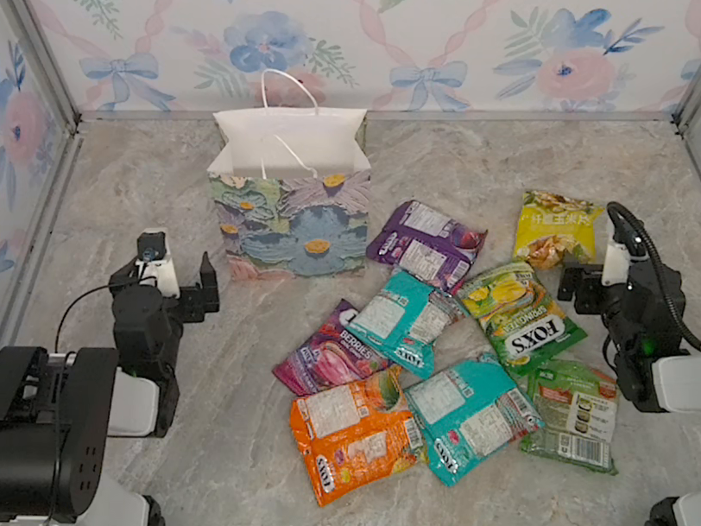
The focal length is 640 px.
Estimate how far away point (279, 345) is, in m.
0.94
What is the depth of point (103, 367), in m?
0.52
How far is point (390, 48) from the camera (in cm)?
115.5
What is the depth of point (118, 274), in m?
0.85
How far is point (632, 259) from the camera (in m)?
0.94
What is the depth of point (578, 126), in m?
1.22
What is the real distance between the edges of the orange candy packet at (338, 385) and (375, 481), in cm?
12.5
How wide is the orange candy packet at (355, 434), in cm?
15.1
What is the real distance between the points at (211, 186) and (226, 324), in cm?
25.1
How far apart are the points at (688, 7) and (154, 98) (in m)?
0.96
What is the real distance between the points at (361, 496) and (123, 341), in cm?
36.3
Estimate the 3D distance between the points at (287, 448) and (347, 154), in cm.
39.5
